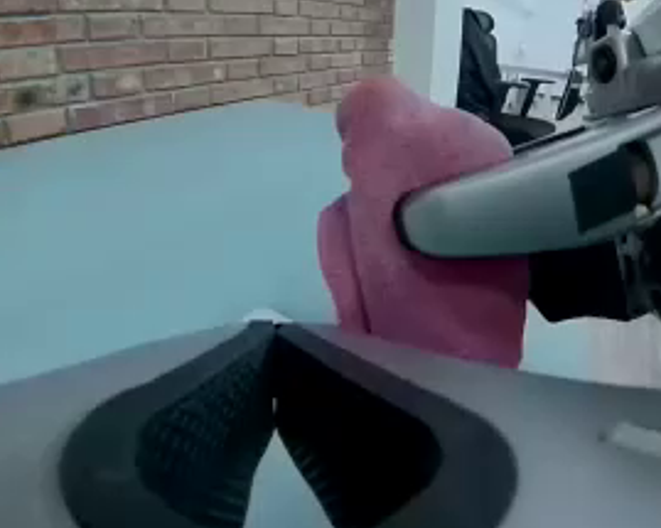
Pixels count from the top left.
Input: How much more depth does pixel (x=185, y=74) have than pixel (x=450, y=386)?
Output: Roughly 0.64 metres
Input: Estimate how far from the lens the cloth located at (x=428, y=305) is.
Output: Roughly 0.14 metres
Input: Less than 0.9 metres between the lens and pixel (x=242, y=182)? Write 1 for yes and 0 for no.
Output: 1
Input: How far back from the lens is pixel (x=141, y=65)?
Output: Roughly 0.62 metres
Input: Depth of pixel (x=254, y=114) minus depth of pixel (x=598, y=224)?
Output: Roughly 0.68 metres
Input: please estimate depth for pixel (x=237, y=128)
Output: Roughly 0.68 metres
